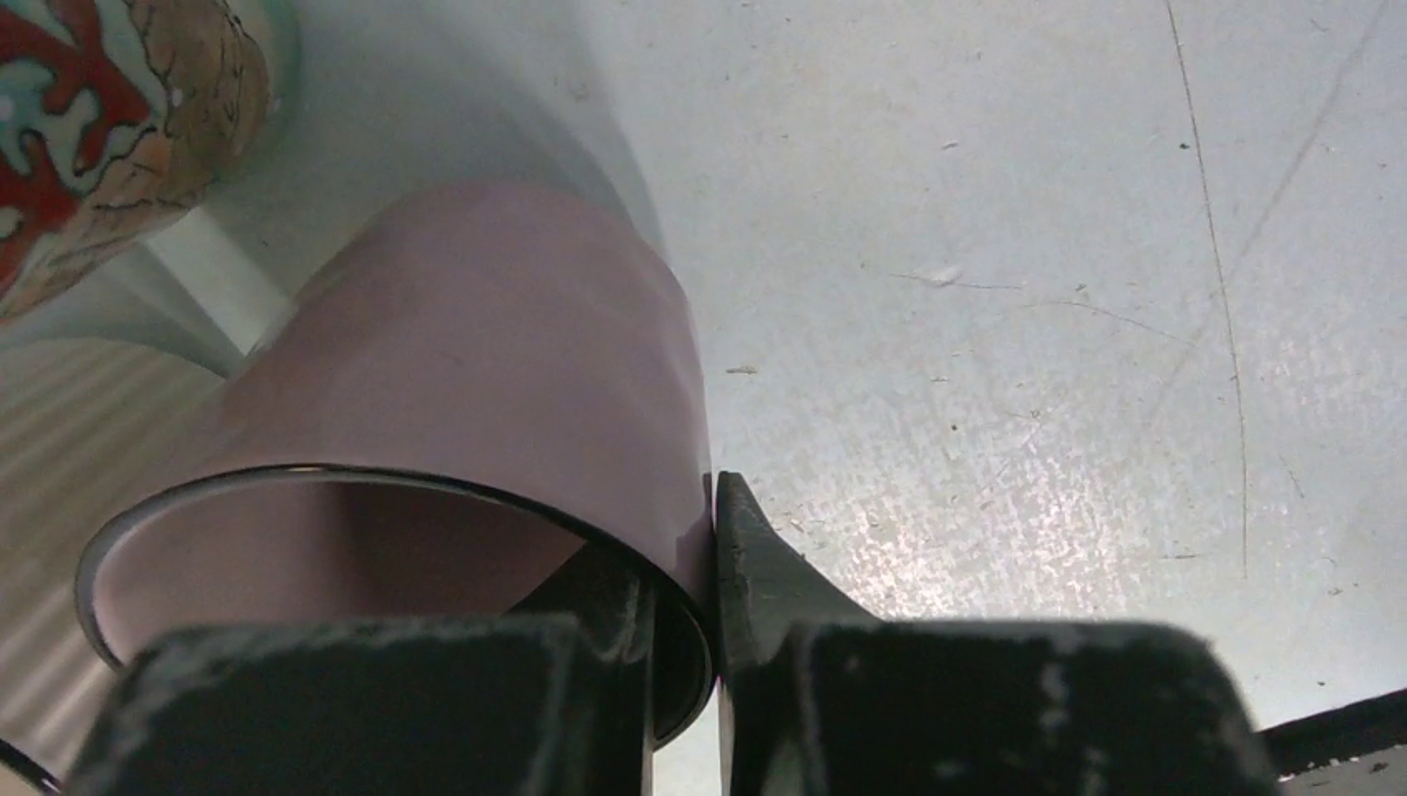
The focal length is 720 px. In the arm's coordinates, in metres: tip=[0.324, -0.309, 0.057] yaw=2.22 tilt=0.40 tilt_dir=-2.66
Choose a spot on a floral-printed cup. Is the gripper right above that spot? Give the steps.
Floral-printed cup: pixel (118, 118)
Going straight down, the gripper lands at: (689, 389)
Error right in the image ≈ -0.076 m
Error up in the image ≈ 0.075 m
Image right, in the arm's axes = (cos(yaw), sin(yaw)) = (cos(2.22), sin(2.22)) = (-0.605, 0.797)
Image up, in the arm's axes = (-sin(yaw), cos(yaw)) = (-0.797, -0.605)
Move = error right · image right + error up · image up = -0.076 · (-0.605, 0.797) + 0.075 · (-0.797, -0.605) = (-0.014, -0.106) m
Goal = tip + move = (0.324, -0.309) + (-0.014, -0.106) = (0.310, -0.415) m
Distance to move = √((-0.014)² + (-0.106)²) = 0.107 m
Lined up (within 0.02 m)? 0.107 ≥ 0.02, so no
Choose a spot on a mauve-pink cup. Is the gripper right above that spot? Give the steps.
Mauve-pink cup: pixel (481, 332)
Going straight down, the gripper lands at: (689, 389)
Error right in the image ≈ -0.032 m
Error up in the image ≈ 0.048 m
Image right, in the arm's axes = (cos(yaw), sin(yaw)) = (cos(2.22), sin(2.22)) = (-0.605, 0.797)
Image up, in the arm's axes = (-sin(yaw), cos(yaw)) = (-0.797, -0.605)
Move = error right · image right + error up · image up = -0.032 · (-0.605, 0.797) + 0.048 · (-0.797, -0.605) = (-0.019, -0.055) m
Goal = tip + move = (0.324, -0.309) + (-0.019, -0.055) = (0.305, -0.364) m
Distance to move = √((-0.019)² + (-0.055)²) = 0.058 m
Lined up (within 0.02 m)? 0.058 ≥ 0.02, so no
